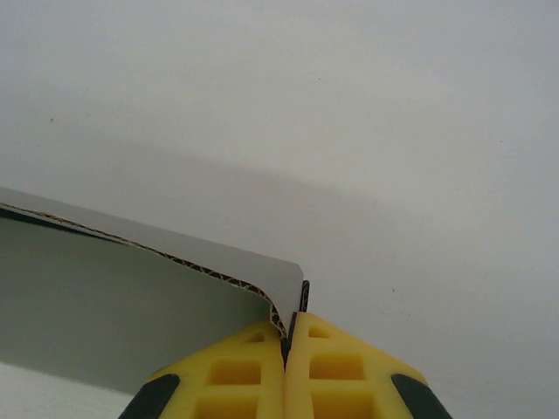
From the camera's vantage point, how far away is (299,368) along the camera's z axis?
0.223ft

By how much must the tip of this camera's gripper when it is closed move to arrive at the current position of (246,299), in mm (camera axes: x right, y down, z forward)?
(-22, 19, 110)

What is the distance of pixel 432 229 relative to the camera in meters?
0.229

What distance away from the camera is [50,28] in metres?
0.305

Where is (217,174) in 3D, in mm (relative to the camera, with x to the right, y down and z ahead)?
(-45, -25, 243)

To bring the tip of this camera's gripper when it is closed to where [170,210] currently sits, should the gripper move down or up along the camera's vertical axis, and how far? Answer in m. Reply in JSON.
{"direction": "up", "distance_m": 0.034}

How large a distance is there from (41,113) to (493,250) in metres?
0.345

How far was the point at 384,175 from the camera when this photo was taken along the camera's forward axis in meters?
0.246

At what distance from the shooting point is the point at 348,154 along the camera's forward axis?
0.253 meters

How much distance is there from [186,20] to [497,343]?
35.3cm

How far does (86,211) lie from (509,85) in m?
0.349

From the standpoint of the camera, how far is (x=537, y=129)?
26.9cm

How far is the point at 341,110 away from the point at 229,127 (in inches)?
3.55

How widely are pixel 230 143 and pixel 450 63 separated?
209 mm

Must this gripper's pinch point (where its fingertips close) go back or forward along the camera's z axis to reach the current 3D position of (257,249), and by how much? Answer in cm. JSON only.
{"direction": "forward", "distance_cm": 12.6}

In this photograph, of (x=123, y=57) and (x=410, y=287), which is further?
(x=123, y=57)

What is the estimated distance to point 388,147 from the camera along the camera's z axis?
10.11 inches

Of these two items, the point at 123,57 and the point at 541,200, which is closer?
the point at 541,200

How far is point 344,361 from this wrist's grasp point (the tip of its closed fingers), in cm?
2.6

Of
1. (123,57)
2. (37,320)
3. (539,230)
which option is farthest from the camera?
(123,57)

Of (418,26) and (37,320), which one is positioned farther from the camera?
(418,26)

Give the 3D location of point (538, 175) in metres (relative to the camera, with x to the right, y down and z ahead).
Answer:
(0.190, -0.024, 0.250)

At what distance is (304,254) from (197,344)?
0.271 feet

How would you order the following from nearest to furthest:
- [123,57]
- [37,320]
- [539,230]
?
[37,320] < [539,230] < [123,57]

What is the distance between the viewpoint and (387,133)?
26.3 cm

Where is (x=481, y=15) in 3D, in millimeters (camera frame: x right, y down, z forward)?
(196, -189, 330)

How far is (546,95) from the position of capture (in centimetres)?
28.5
